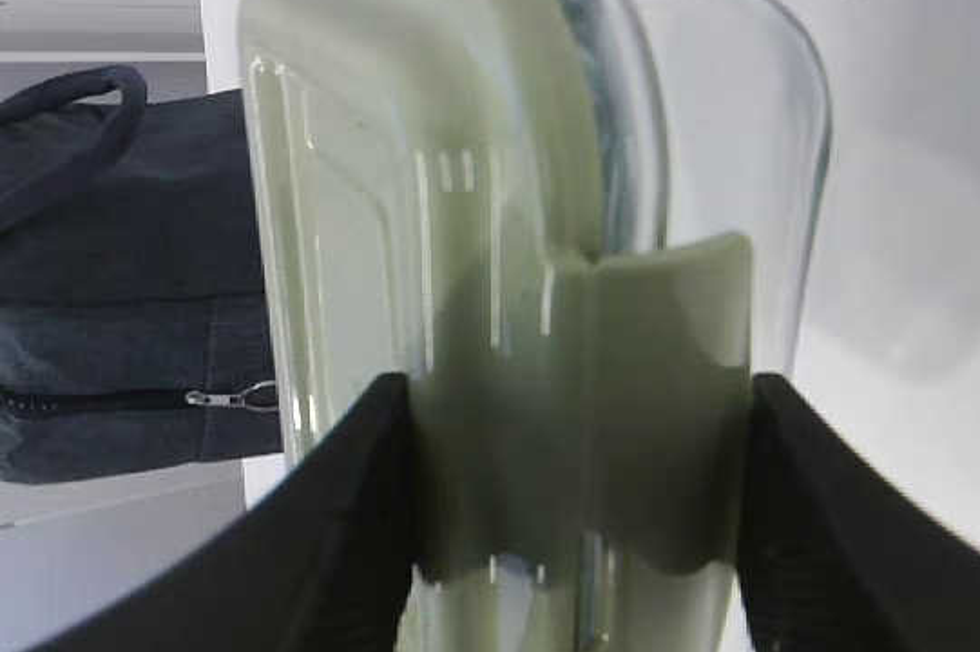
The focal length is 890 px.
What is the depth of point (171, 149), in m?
0.474
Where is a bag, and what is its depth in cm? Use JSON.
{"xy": [134, 325], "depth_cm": 40.1}
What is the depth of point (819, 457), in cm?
9.2
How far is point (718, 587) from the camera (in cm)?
10.7
